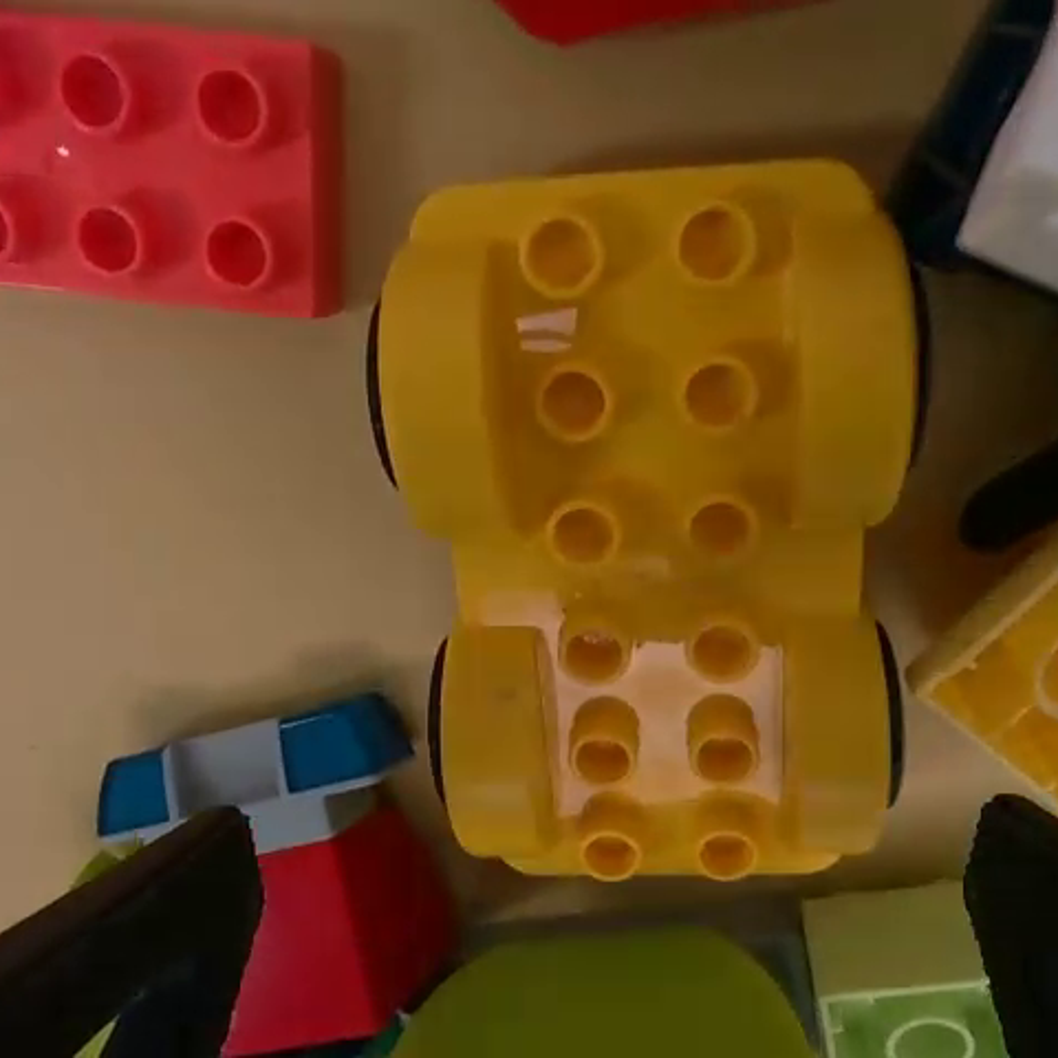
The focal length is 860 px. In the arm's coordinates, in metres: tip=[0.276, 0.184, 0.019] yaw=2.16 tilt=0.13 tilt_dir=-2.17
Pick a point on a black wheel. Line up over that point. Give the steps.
Black wheel: at (375, 380)
Going straight down, the gripper lands at: (623, 743)
Error right in the image ≈ -0.029 m
Error up in the image ≈ 0.048 m
Image right, in the arm's axes = (cos(yaw), sin(yaw)) = (cos(2.16), sin(2.16)) = (-0.556, 0.831)
Image up, in the arm's axes = (-sin(yaw), cos(yaw)) = (-0.831, -0.556)
Move = error right · image right + error up · image up = -0.029 · (-0.556, 0.831) + 0.048 · (-0.831, -0.556) = (-0.024, -0.051) m
Goal = tip + move = (0.276, 0.184) + (-0.024, -0.051) = (0.252, 0.133) m
Distance to move = √((-0.024)² + (-0.051)²) = 0.056 m
Lined up already (within 0.02 m)? 0.056 ≥ 0.02, so no
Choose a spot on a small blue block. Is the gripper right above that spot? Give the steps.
Small blue block: at (351, 739)
Going straight down, the gripper lands at: (623, 743)
Error right in the image ≈ -0.043 m
Error up in the image ≈ -0.009 m
Image right, in the arm's axes = (cos(yaw), sin(yaw)) = (cos(2.16), sin(2.16)) = (-0.556, 0.831)
Image up, in the arm's axes = (-sin(yaw), cos(yaw)) = (-0.831, -0.556)
Move = error right · image right + error up · image up = -0.043 · (-0.556, 0.831) + (-0.009) · (-0.831, -0.556) = (0.031, -0.031) m
Goal = tip + move = (0.276, 0.184) + (0.031, -0.031) = (0.307, 0.153) m
Distance to move = √(0.031² + (-0.031)²) = 0.044 m
Lined up (within 0.02 m)? 0.044 ≥ 0.02, so no
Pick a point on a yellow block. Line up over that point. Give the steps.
Yellow block: at (649, 373)
Going straight down, the gripper lands at: (623, 743)
Error right in the image ≈ 0.003 m
Error up in the image ≈ 0.049 m
Image right, in the arm's axes = (cos(yaw), sin(yaw)) = (cos(2.16), sin(2.16)) = (-0.556, 0.831)
Image up, in the arm's axes = (-sin(yaw), cos(yaw)) = (-0.831, -0.556)
Move = error right · image right + error up · image up = 0.003 · (-0.556, 0.831) + 0.049 · (-0.831, -0.556) = (-0.042, -0.025) m
Goal = tip + move = (0.276, 0.184) + (-0.042, -0.025) = (0.234, 0.159) m
Distance to move = √((-0.042)² + (-0.025)²) = 0.049 m
Lined up already (within 0.02 m)? 0.049 ≥ 0.02, so no
